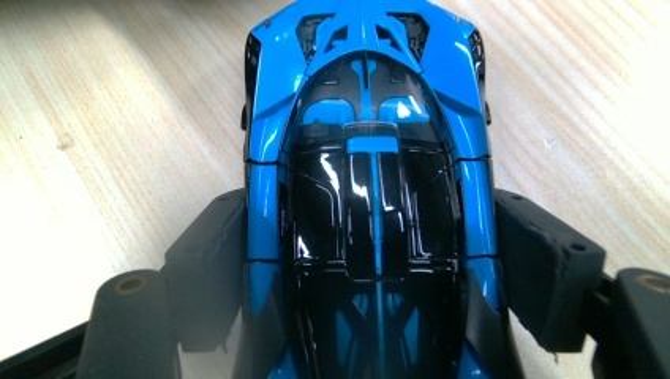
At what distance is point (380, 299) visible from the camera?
0.220 ft

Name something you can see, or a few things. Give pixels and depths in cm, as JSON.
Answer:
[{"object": "car", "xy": [367, 158], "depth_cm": 7.4}]

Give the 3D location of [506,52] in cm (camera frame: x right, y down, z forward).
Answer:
(6.1, -4.9, 12.2)

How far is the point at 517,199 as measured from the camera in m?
0.081

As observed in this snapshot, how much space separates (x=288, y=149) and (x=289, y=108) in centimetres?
1.0

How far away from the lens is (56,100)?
0.119 metres

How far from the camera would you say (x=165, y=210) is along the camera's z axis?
11.1 centimetres

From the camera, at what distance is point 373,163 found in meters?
0.073

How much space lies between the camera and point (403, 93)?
0.080 meters

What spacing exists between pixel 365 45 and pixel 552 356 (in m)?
0.094

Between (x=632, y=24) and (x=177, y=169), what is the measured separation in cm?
16.9

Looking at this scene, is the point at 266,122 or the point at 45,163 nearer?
the point at 266,122

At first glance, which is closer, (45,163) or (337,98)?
(337,98)

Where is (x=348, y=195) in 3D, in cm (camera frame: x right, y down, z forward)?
(0.3, 0.1, 7.3)

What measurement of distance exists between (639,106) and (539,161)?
0.137 feet

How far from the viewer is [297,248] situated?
73 millimetres

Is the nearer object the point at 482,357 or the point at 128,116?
the point at 482,357

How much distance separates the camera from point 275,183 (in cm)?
7.7
